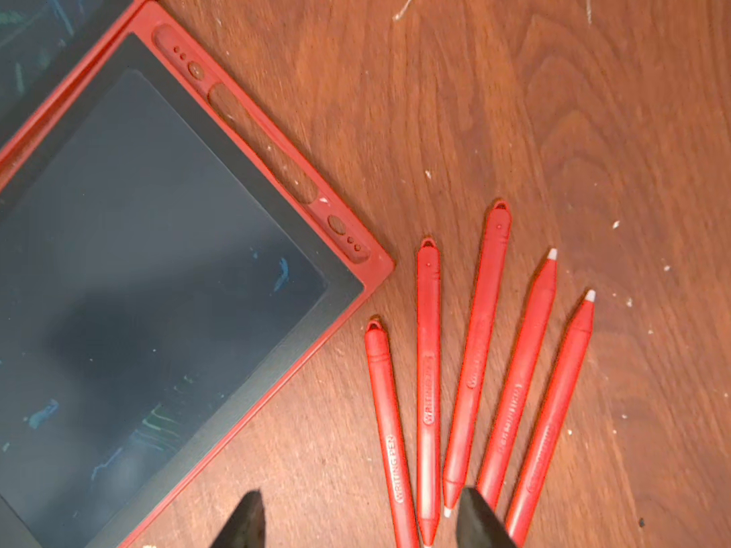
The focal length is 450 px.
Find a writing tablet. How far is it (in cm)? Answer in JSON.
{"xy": [142, 286], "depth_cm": 18.8}
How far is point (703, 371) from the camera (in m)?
0.170
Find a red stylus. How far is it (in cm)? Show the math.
Pixel: (501, 216)
Edges: (447, 516), (502, 201)
Apparent size = sqrt((502 - 447)**2 + (516 - 201)**2) = 320 px
True size ~ 11.9 cm
Distance = focal length * true size / apparent size = 450 * 11.9 / 320 = 16.7 cm
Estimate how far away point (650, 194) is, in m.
0.170
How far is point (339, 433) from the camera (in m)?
0.184
